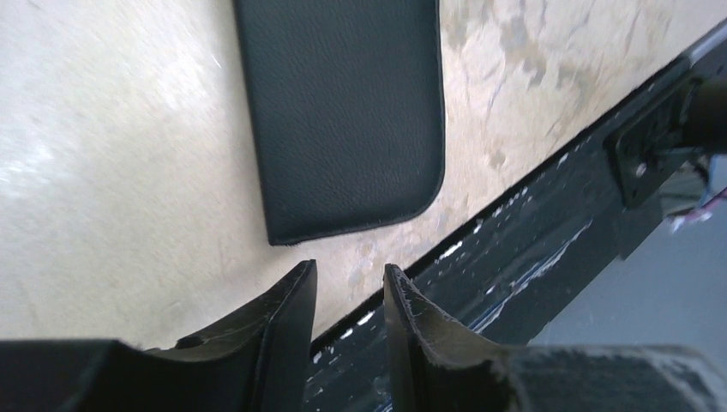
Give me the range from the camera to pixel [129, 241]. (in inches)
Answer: Estimated at 6.1 in.
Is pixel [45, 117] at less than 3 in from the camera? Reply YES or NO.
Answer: NO
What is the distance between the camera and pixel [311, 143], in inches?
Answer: It's about 7.0 in away.
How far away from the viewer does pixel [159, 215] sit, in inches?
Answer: Roughly 6.2 in.
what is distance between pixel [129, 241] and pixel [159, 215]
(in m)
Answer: It's about 0.016 m.
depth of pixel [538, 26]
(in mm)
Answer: 236 mm, roughly.
